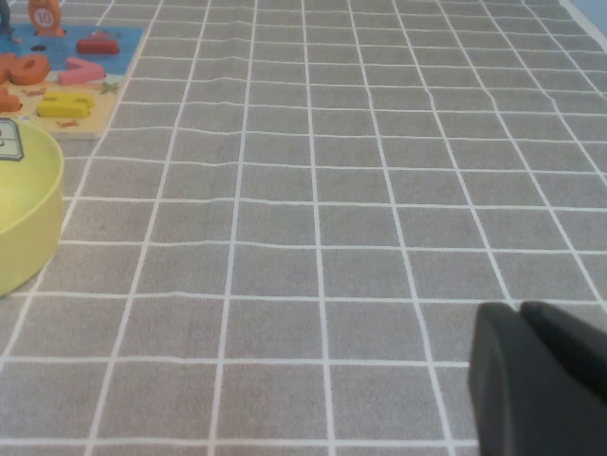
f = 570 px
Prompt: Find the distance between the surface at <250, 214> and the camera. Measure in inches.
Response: 14 in.

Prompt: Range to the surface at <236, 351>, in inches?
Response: About 11 in.

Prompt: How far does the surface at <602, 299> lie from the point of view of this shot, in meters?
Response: 0.30 m or so.

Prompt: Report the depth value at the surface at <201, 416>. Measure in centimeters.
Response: Somewhere near 25 cm.

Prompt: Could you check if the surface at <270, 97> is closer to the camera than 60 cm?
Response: yes

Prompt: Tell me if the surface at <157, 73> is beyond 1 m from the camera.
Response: no

